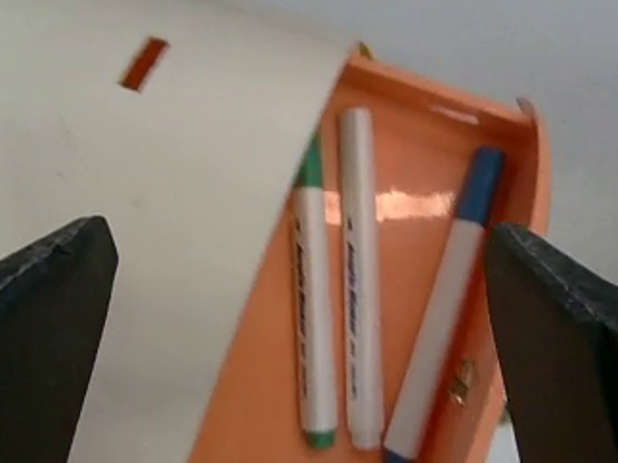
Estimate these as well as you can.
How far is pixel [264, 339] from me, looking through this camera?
Estimated at 278 millimetres.
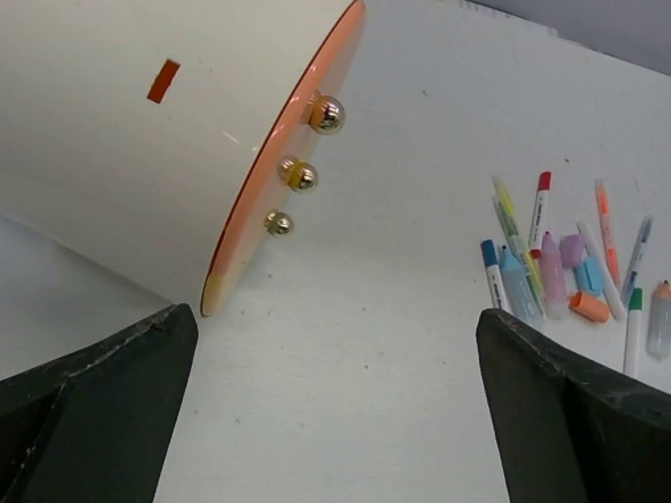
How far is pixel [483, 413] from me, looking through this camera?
Estimated at 495 millimetres.
